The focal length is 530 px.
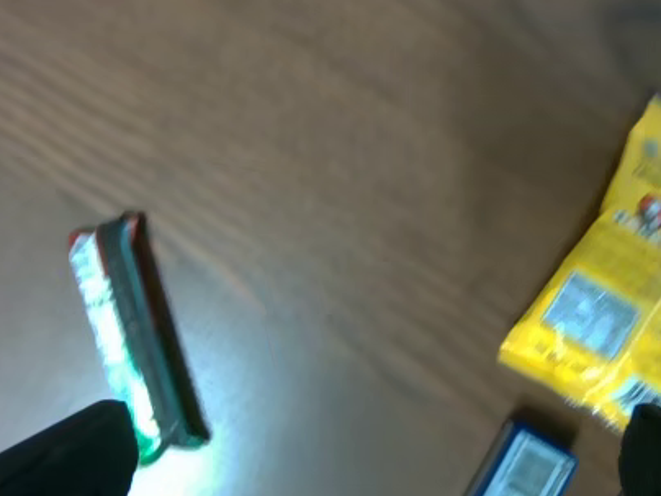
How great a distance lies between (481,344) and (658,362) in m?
0.093

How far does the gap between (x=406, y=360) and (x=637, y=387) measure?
12.5cm

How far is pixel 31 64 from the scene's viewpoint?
1.059 feet

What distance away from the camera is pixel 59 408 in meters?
0.316

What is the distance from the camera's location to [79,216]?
0.318 meters

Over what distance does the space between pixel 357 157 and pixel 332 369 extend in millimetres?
123

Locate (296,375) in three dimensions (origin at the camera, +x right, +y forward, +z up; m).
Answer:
(-0.019, 0.308, -0.073)

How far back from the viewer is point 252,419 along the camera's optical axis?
30.9 cm

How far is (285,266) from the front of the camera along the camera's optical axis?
310 millimetres

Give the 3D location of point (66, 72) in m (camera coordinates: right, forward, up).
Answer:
(-0.154, 0.321, 0.103)

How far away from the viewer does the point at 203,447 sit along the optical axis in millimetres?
310

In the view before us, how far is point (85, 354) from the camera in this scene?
12.45 inches

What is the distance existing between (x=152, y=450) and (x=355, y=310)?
135 millimetres

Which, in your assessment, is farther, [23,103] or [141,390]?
[23,103]

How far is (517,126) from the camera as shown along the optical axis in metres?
0.304

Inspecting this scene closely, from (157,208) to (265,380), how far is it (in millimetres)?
117

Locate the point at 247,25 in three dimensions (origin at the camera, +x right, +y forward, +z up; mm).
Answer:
(-48, 315, 131)

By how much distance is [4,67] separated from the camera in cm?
32.4

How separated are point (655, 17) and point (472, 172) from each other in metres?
0.147
